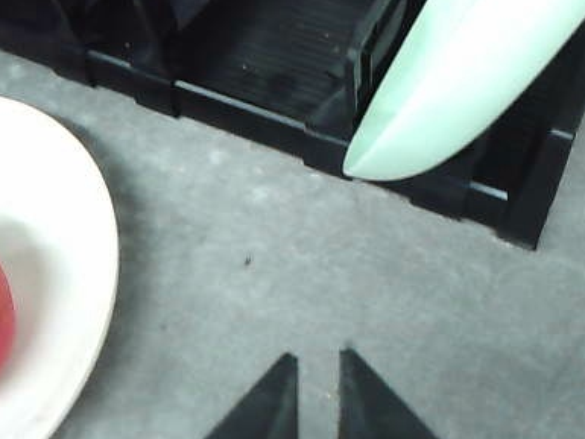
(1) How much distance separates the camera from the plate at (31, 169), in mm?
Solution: about 321 mm
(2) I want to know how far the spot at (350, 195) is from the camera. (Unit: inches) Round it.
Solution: about 12 in
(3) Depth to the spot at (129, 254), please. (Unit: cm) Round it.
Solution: about 30 cm
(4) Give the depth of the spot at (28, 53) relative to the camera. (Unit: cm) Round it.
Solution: about 36 cm
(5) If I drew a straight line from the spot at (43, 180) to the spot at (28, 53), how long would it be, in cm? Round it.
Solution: about 8 cm
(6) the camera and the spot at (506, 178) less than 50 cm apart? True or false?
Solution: true
